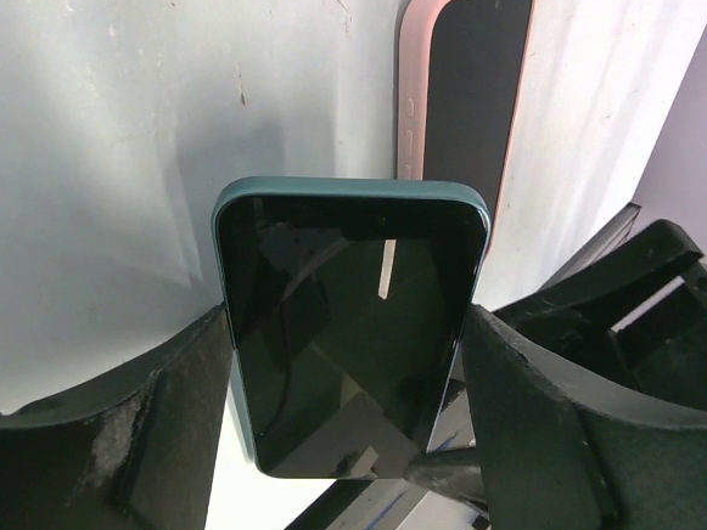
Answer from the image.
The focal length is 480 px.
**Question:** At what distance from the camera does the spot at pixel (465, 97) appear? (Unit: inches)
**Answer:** 7.2 inches

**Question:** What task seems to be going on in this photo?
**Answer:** Picking up or placing a phone

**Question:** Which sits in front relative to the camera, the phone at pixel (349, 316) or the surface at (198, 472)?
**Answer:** the surface at (198, 472)

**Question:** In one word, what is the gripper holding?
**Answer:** Phone

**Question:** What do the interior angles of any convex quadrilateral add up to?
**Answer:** 360 degrees

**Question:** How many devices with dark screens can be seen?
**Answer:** There are two devices with dark screens.

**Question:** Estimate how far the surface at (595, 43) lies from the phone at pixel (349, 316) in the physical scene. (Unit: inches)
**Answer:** 10.5 inches

